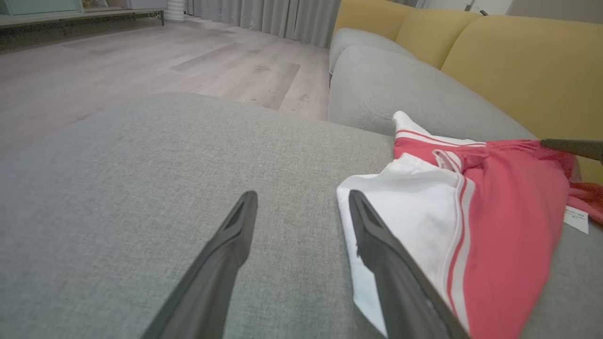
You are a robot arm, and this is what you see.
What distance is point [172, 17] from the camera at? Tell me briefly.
Somewhere near 2.419 m.
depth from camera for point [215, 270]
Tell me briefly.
Close to 0.069 m.
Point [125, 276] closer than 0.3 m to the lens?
Yes.
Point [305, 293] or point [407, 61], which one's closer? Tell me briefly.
Closer: point [305, 293]
